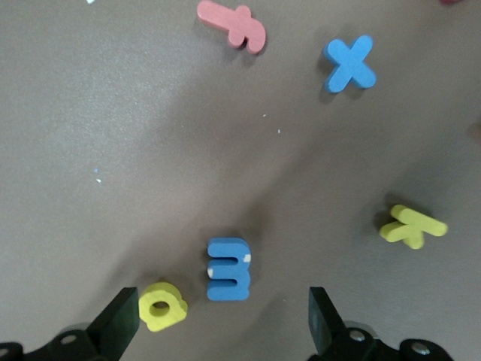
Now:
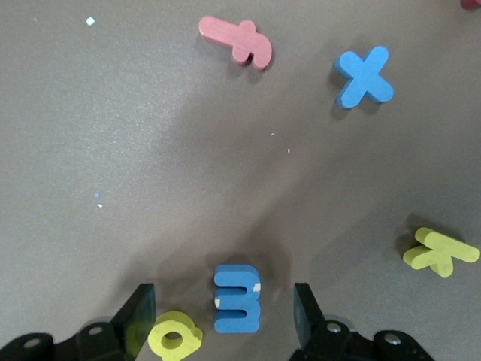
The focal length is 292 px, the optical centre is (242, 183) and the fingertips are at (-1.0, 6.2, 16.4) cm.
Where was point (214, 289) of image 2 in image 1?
[207, 260]
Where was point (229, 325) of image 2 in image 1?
[221, 293]
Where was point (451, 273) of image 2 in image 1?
[421, 245]
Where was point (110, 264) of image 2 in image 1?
[108, 237]
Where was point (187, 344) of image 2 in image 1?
[173, 314]
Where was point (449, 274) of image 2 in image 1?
[420, 246]
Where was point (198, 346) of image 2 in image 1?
[183, 316]
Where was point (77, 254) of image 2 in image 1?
[76, 227]
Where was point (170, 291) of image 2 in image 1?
[164, 262]
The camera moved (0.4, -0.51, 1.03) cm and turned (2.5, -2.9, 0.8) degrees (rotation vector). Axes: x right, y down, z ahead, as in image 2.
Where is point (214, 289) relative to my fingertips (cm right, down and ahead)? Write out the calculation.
In image 1: (207, 260)
Lens distortion: small, but the parallax is too slight for a reliable depth
Depth by eye: about 15.7 cm
Right of the camera = (x - centre x) * depth / focal length = (214 - 242) * 15.7 / 292 = -1.5 cm
Down from the camera = (y - centre y) * depth / focal length = (289 - 183) * 15.7 / 292 = 5.7 cm
From the fingertips = (right, down, depth) - fingertips = (-1.5, 5.7, 15.7) - (-1.0, 6.2, 16.4) = (-0.5, -0.5, -0.7) cm
If I closed now, would that point be between the fingertips? yes
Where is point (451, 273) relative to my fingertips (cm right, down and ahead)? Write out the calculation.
In image 1: (421, 245)
Lens distortion: small
Without the rotation = (421, 245) rotated by (-2.5, 2.9, -0.8) degrees = (445, 258)
Parallax in y = 258 - 273 = -15 px
Pixels from centre = 258 - 183 = 75 px
Depth = (focal length * move down - pixels from centre * move ahead) / parallax = (292 * (-0.51) - 75 * 1.03) / (-15) = (-148.92 - 77.25) / (-15) = -226.17 / (-15) = 15.1 cm
Right of the camera = (x - centre x) * depth / focal length = (451 - 242) * 15.1 / 292 = 10.8 cm
Down from the camera = (y - centre y) * depth / focal length = (273 - 183) * 15.1 / 292 = 4.7 cm
From the fingertips = (right, down, depth) - fingertips = (10.8, 4.7, 15.1) - (-1.0, 6.2, 16.4) = (11.8, -1.5, -1.3) cm
If I closed now, would that point be between the fingertips? no
